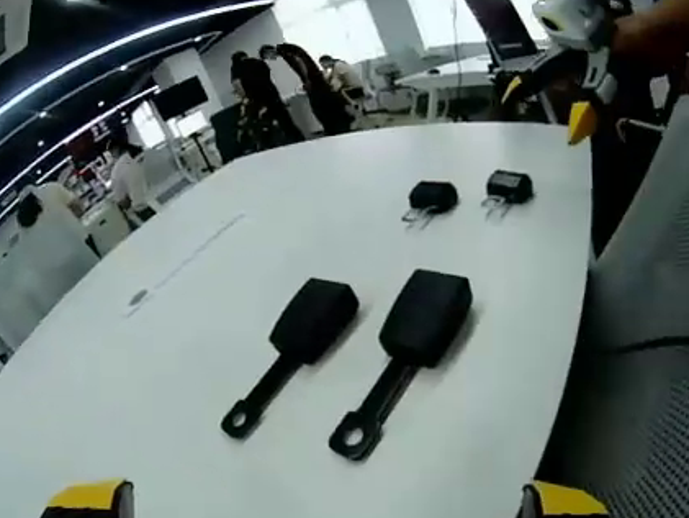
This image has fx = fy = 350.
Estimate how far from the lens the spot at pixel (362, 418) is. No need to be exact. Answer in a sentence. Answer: Its depth is about 201mm.
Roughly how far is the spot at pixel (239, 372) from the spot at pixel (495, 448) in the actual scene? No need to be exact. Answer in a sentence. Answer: That's roughly 212mm.
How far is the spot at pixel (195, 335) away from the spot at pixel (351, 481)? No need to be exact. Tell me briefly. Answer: 243mm
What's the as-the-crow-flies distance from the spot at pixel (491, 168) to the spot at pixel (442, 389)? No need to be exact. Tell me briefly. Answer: Around 340mm, point to point.
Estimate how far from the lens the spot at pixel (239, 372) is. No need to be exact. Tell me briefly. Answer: Depth: 277mm.
